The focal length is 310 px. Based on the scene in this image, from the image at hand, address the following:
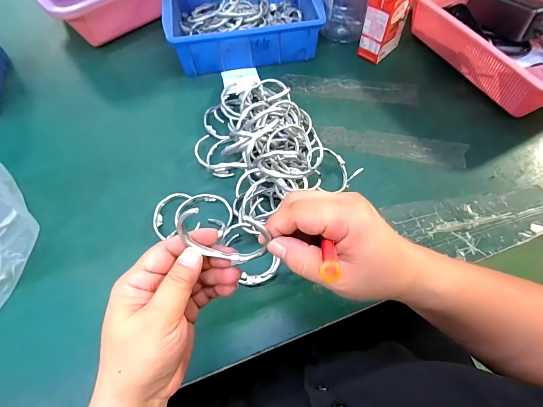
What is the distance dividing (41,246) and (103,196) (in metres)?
0.084

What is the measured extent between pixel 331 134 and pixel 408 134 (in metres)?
0.112

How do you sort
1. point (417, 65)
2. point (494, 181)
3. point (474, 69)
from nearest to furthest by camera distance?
point (494, 181), point (474, 69), point (417, 65)

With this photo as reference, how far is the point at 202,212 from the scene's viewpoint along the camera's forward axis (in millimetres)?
382

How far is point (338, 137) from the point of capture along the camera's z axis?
0.433 m

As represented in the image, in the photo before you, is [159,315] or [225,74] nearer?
[159,315]

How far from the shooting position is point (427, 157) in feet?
1.349

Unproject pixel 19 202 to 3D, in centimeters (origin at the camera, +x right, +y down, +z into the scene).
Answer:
(-31.5, -0.2, 39.8)

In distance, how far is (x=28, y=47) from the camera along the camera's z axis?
1.776 ft

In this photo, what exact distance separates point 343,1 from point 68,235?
533 mm

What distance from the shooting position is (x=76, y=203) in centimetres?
39.6

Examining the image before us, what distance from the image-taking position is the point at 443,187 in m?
0.391

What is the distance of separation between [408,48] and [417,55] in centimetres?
2.1

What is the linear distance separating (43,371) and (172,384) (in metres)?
0.188

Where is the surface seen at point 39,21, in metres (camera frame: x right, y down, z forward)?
(-0.432, -0.342, 0.575)

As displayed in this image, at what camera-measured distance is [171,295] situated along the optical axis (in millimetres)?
215

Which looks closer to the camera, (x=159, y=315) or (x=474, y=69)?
(x=159, y=315)

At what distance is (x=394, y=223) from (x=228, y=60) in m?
0.353

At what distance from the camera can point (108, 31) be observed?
512 mm

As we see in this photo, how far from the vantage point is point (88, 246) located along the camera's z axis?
370mm

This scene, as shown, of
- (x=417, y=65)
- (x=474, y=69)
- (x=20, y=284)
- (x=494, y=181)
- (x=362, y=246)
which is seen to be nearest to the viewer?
(x=362, y=246)

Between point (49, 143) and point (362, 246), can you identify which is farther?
point (49, 143)

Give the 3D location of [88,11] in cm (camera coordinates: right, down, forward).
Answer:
(-28.4, -30.2, 47.6)
